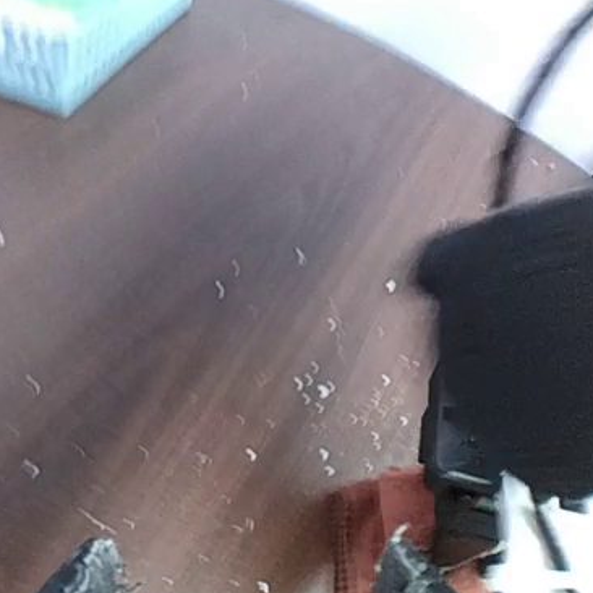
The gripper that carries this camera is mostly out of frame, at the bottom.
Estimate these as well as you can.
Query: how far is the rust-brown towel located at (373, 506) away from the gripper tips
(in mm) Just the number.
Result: 196
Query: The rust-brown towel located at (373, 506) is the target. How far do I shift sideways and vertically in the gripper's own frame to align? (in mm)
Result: right: 67, down: 128
